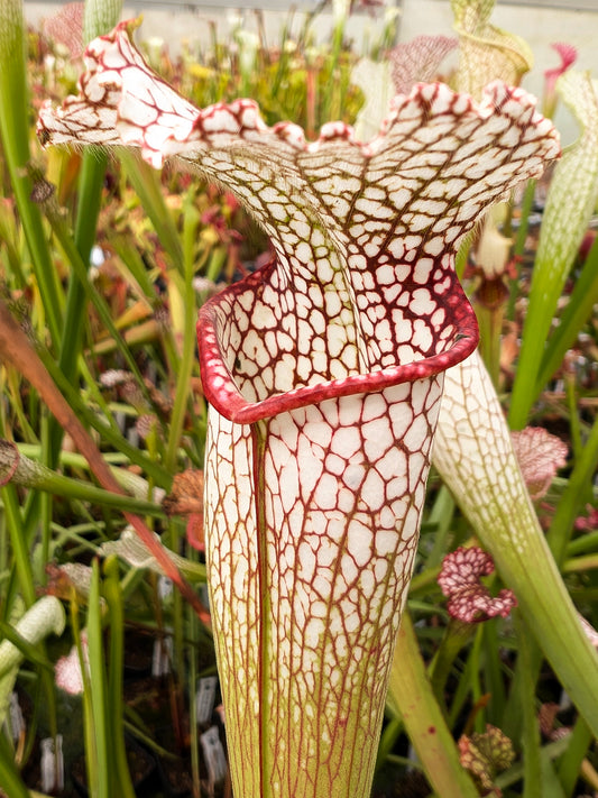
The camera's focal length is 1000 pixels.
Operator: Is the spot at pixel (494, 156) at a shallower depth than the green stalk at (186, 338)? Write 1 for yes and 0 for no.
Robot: 1
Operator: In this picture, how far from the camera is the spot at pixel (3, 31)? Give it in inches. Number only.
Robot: 14.4
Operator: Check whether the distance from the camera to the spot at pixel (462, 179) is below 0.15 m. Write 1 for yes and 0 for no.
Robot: 0
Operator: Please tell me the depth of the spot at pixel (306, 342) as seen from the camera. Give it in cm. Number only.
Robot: 37.1
